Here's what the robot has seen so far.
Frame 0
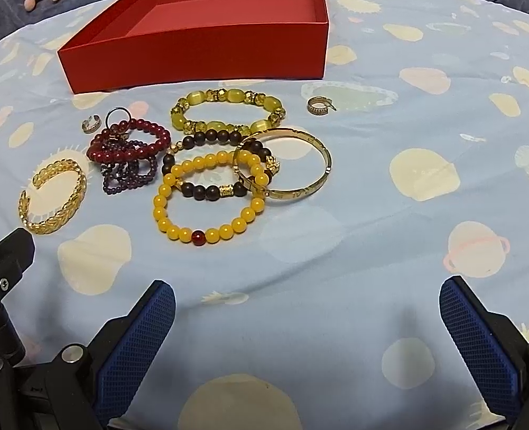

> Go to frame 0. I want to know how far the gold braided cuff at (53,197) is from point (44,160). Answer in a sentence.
The Euclidean distance from the gold braided cuff at (53,197) to point (44,160) measures 1.9 in.
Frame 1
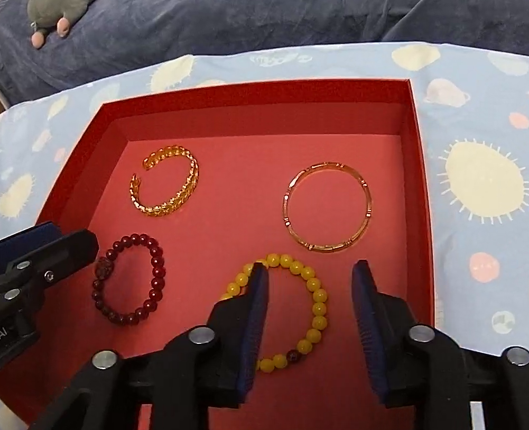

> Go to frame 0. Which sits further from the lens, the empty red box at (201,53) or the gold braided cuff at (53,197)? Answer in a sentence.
When the gold braided cuff at (53,197) and the empty red box at (201,53) are compared by camera distance, the farther is the empty red box.
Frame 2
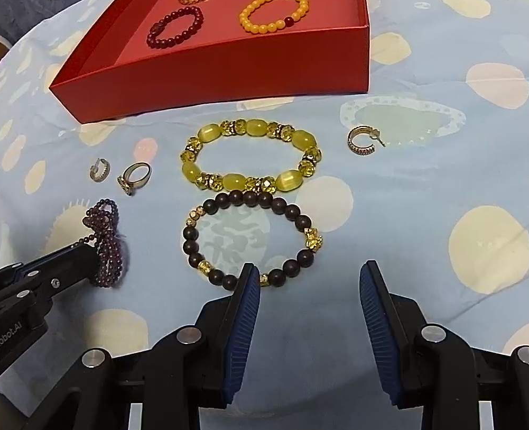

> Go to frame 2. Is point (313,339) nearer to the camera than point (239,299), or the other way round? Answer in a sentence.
Of point (313,339) and point (239,299), the one nearer the lens is point (239,299).
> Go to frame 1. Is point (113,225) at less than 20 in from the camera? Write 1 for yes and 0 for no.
1
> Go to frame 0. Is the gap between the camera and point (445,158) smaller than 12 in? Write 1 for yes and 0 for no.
1
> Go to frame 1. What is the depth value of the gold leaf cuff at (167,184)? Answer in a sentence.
In camera coordinates, the gold leaf cuff at (167,184) has a depth of 9.5 in.
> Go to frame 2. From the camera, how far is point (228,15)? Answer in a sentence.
Relative to the camera, point (228,15) sits at a depth of 10.3 in.
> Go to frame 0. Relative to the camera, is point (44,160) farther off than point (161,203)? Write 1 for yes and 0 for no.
1
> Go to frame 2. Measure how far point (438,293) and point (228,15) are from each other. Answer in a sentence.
distance from point (438,293) to point (228,15) is roughly 11.0 in
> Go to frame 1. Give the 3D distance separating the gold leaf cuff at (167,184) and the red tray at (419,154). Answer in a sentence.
The Euclidean distance from the gold leaf cuff at (167,184) to the red tray at (419,154) measures 6.9 in.
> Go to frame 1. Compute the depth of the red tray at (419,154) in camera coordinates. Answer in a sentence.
The red tray at (419,154) appears at a camera distance of 5.8 in.
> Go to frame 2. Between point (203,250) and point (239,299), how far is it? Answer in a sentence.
The Euclidean distance from point (239,299) to point (203,250) measures 3.0 in.
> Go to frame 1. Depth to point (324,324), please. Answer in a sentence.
Looking through the camera, point (324,324) is about 6.3 in away.
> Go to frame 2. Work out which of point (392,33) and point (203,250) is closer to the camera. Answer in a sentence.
Comparing point (392,33) and point (203,250), the smaller distance from the camera belongs to point (203,250).
